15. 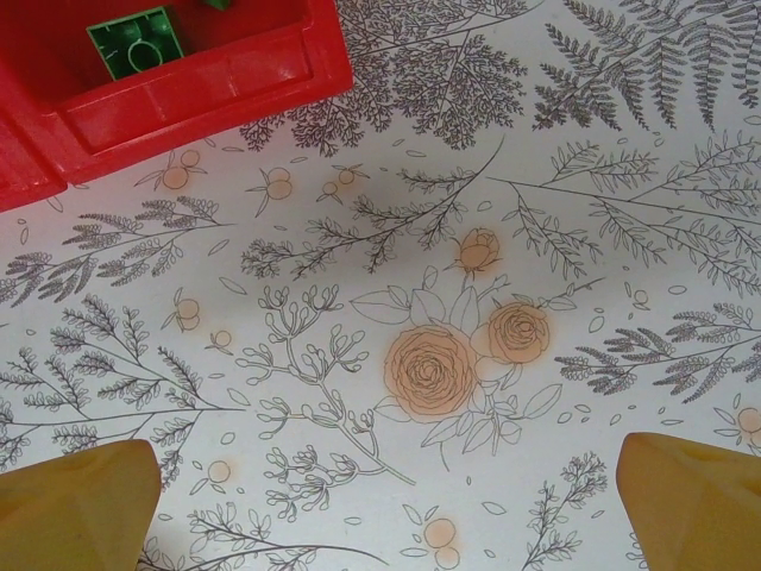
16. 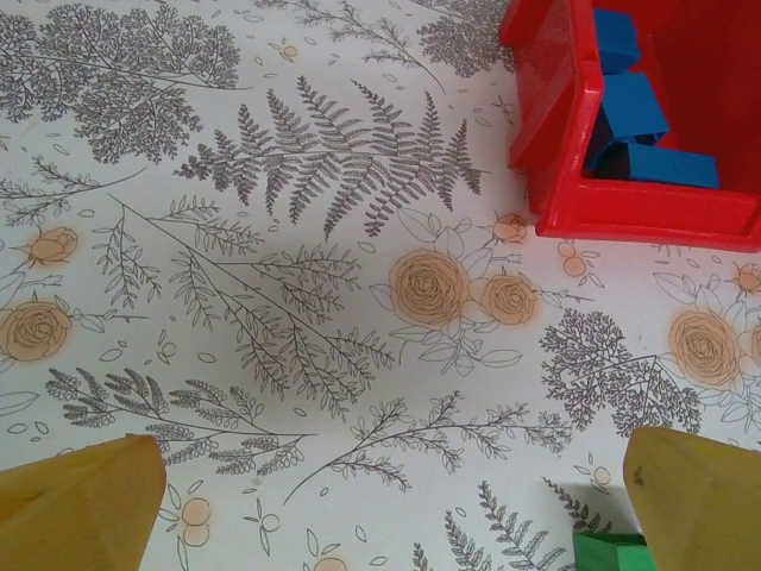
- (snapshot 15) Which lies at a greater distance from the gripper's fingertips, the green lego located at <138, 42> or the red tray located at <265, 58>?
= green lego
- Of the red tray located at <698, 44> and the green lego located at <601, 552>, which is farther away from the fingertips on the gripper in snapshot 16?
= red tray
